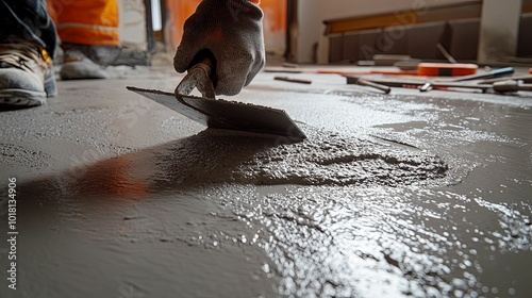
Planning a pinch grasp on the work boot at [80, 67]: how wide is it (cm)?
Approx. 9.1 centimetres.

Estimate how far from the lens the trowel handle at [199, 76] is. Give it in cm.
Approx. 68.0 centimetres.

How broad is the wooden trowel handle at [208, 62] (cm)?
Approx. 3.9 centimetres.

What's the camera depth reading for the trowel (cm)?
Approx. 63.2 centimetres.

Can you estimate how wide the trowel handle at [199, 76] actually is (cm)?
Approx. 4.0 centimetres.

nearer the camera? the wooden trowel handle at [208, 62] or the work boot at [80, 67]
The wooden trowel handle.

